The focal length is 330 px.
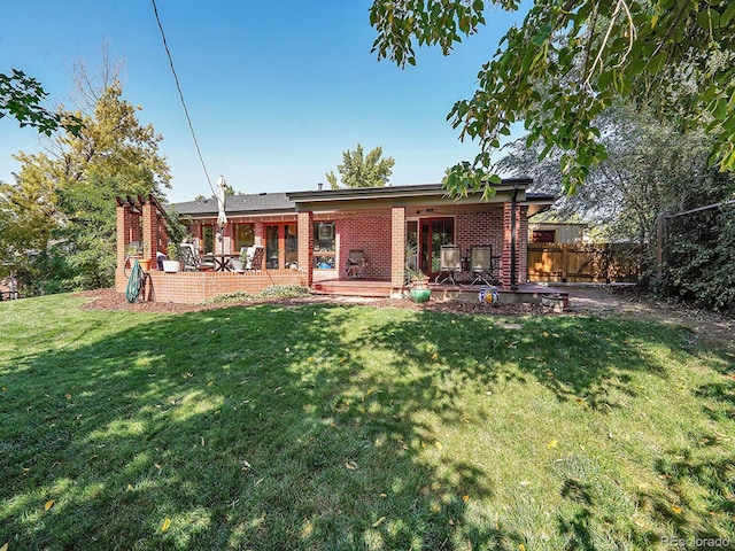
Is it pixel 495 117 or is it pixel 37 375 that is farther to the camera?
pixel 37 375

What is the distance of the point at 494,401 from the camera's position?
133 inches

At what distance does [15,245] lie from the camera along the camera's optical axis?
43.4ft

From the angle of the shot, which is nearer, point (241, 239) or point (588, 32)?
point (588, 32)

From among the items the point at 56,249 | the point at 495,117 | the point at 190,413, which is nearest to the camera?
the point at 495,117

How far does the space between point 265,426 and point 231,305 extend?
5295 mm

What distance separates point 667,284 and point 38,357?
12.8m

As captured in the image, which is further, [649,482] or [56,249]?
[56,249]

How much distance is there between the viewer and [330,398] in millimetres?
3344

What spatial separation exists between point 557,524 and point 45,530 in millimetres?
2959

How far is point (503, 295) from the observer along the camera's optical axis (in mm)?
7941

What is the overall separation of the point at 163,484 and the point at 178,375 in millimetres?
1902

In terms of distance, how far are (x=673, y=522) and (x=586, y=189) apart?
14858 mm

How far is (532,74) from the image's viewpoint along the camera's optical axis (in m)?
2.18

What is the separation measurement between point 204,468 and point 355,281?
27.9 ft

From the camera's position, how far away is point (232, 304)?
25.5ft

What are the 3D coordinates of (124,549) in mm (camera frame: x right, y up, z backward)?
(-1298, -1464, -1768)

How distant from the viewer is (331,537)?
1.87m

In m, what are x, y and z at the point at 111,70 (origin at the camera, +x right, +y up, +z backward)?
(-13.24, 10.62, -17.14)

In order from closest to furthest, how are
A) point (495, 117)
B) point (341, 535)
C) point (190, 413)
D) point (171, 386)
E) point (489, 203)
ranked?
point (341, 535) → point (495, 117) → point (190, 413) → point (171, 386) → point (489, 203)

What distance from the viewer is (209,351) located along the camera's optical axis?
462cm

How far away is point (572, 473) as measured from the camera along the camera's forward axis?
243cm

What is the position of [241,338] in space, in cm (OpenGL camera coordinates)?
(-197, -98, -517)
